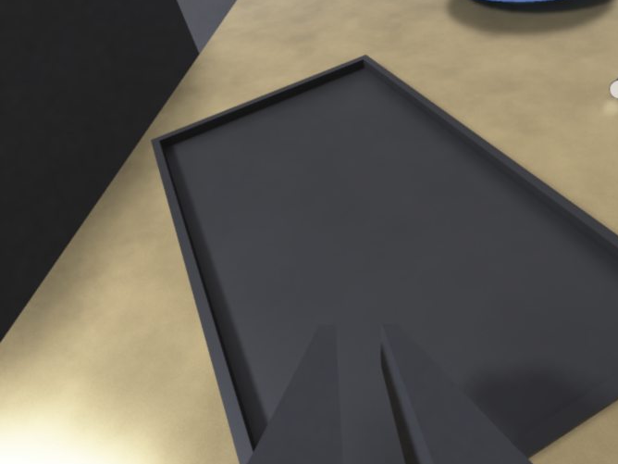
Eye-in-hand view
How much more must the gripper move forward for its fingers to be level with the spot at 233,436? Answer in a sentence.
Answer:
To be level with the spot at 233,436, the gripper must still advance 1.8 cm.
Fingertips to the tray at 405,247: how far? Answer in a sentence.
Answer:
From the fingertips, the distance to the tray at 405,247 comes to 9.5 cm.
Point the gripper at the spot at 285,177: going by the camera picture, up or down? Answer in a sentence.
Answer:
For pointing at the spot at 285,177, the required shift in the wrist image is up.
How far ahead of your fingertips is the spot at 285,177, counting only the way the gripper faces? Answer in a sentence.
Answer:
Along where the gripper points, the separation between its tips and the spot at 285,177 is 15.4 cm.
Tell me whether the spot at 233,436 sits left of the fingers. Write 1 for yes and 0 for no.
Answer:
1
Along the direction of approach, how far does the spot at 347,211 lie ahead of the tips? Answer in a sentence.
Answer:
In the gripper's forward direction, the gap from the tips to the spot at 347,211 measures 11.7 cm.
